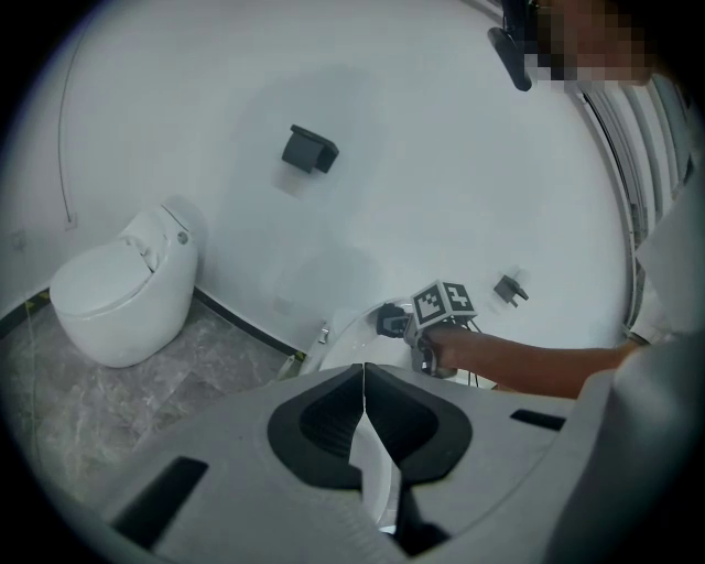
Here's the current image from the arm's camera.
Q1. Looking at this photo, what's the depth of pixel 272,206?
Options: 648 millimeters | 405 millimeters
A1. 648 millimeters

Q2. closest to cam between pixel 251,343 and pixel 304,183?
Options: pixel 304,183 | pixel 251,343
A2. pixel 304,183

Q3. please estimate depth for pixel 447,147
Options: 363 millimeters | 516 millimeters
A3. 516 millimeters

Q4. How far into the scene is pixel 436,318, counting from the camera?
Options: 386 millimeters | 90 millimeters | 237 millimeters | 146 millimeters
A4. 237 millimeters

Q5. Is pixel 434,137 nearer the camera than pixel 296,294 is?
Options: Yes | No
A5. Yes

